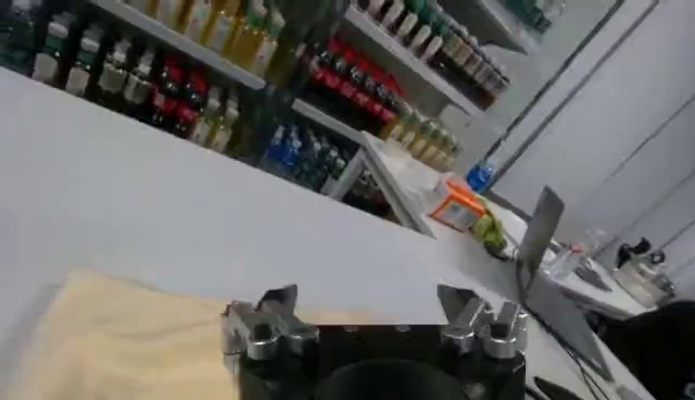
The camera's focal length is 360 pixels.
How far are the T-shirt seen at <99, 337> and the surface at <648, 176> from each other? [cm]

About 437.0 cm

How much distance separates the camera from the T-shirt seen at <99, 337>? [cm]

About 24.6 cm

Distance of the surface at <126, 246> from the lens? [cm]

About 31.6 cm

